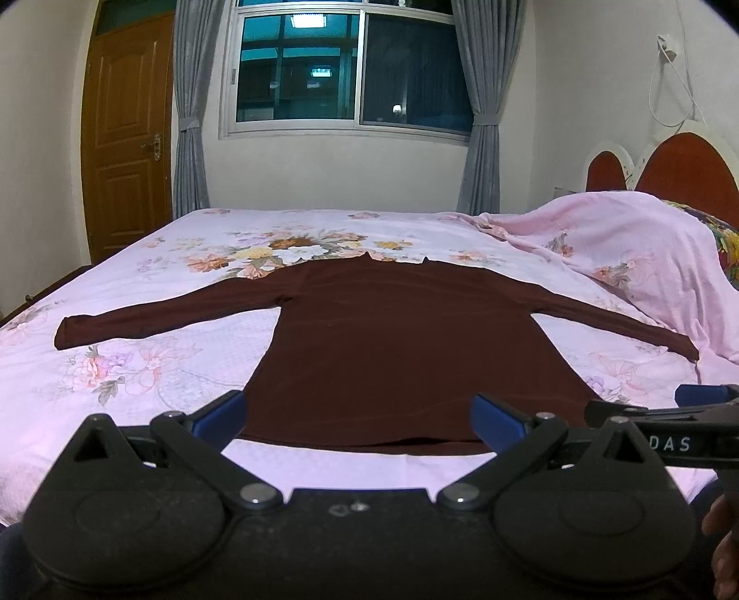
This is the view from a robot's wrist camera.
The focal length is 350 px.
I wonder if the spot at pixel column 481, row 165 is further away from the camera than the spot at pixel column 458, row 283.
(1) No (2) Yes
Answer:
2
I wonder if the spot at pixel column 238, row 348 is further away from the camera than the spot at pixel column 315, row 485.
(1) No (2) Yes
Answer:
2
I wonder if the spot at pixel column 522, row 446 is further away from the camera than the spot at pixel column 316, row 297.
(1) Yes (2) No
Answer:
2
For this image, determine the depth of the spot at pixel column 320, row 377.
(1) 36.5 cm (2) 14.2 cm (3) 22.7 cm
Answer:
1
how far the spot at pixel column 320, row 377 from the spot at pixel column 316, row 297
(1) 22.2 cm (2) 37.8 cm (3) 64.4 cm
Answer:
1
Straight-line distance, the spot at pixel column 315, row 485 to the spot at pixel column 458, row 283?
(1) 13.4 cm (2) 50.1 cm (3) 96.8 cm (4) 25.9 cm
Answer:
2
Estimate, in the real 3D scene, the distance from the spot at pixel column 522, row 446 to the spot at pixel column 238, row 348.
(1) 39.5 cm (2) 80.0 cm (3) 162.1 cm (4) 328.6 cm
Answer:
1
